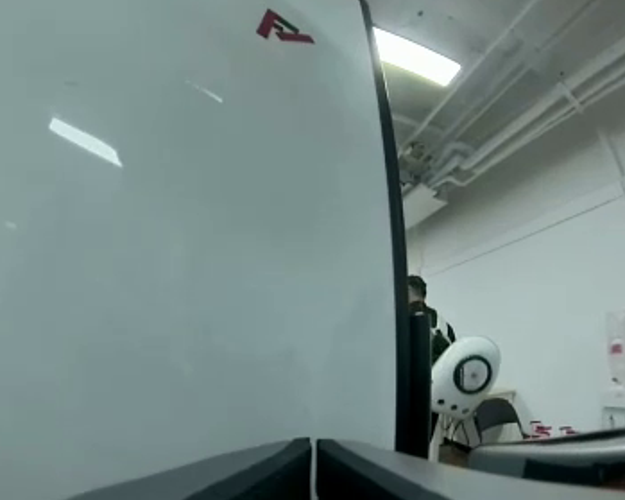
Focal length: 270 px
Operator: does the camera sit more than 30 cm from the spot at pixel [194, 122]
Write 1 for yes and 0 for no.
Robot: 0
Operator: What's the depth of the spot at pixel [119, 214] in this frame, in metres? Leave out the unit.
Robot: 0.11
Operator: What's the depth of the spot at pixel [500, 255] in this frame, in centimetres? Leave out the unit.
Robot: 249
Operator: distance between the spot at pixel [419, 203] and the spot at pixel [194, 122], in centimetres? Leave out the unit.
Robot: 357
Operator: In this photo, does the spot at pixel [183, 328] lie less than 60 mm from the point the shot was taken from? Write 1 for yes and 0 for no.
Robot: 0
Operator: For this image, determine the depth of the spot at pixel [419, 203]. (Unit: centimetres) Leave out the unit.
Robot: 338
